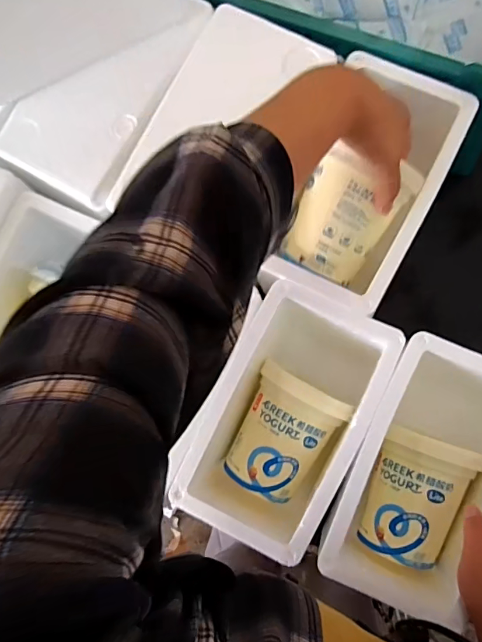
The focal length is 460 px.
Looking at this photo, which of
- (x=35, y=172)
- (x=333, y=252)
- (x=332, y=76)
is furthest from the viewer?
(x=35, y=172)

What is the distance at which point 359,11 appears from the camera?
0.64 metres

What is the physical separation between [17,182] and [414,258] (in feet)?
1.55

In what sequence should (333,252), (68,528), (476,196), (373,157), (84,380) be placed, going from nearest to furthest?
1. (68,528)
2. (84,380)
3. (373,157)
4. (333,252)
5. (476,196)

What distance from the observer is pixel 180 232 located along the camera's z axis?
0.28 metres

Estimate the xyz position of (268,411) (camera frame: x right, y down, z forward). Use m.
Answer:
(0.032, 0.103, 0.496)

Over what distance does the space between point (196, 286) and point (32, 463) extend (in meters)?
0.14

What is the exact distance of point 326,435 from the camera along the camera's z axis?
0.49 metres

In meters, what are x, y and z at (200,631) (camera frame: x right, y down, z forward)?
(-0.020, 0.157, 0.214)

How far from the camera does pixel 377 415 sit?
1.434 feet

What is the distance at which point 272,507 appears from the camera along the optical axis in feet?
1.69

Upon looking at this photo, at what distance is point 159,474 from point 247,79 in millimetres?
450

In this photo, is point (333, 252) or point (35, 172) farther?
point (35, 172)

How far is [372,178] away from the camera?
1.501ft

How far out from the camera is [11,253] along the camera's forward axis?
554mm

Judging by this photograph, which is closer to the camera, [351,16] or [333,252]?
[333,252]

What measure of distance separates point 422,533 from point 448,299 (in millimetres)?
305

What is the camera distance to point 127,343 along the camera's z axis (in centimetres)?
22.9

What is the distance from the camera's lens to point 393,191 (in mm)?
450

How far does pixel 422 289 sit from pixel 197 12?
40.1 centimetres

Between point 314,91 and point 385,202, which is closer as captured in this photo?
point 314,91

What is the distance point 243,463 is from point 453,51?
1.785ft

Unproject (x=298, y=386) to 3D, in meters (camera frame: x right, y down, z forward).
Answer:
(0.064, 0.074, 0.488)
